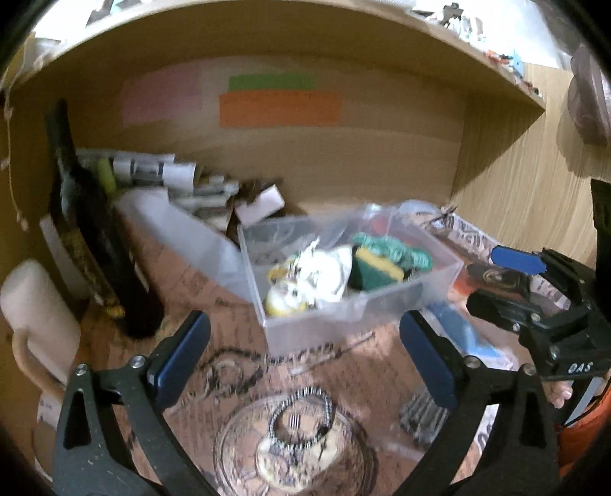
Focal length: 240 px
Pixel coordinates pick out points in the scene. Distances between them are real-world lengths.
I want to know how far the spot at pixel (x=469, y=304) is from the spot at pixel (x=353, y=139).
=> Approx. 0.356 m
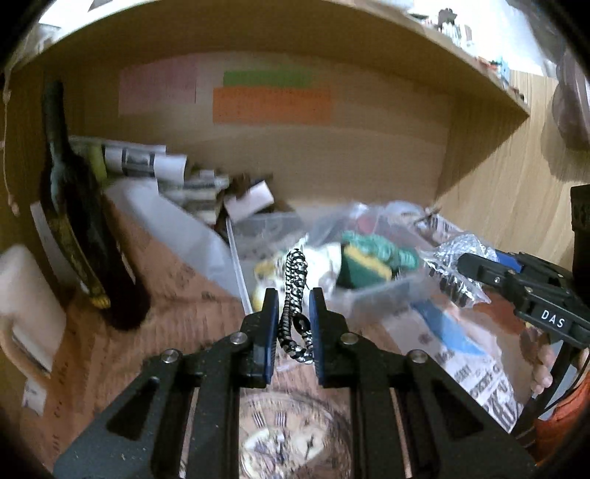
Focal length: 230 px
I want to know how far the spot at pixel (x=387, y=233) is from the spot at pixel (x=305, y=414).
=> Approx. 0.294 m
